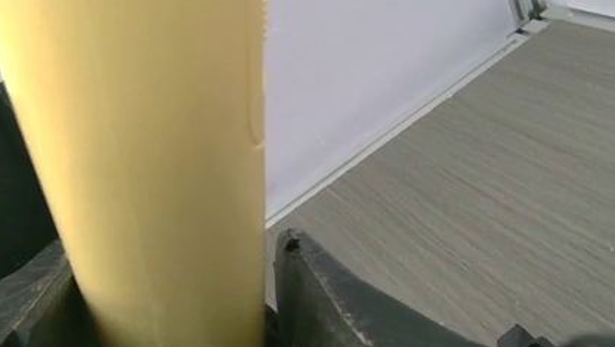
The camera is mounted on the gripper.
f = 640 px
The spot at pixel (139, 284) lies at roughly 10 centimeters from the camera.
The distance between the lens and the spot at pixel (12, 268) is 16 centimeters.
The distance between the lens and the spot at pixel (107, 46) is 7 centimeters.
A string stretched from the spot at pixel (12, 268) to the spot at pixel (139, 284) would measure 9 centimeters.
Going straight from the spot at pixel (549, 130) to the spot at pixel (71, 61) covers 65 centimeters.
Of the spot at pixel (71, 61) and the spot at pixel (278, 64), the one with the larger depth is the spot at pixel (278, 64).
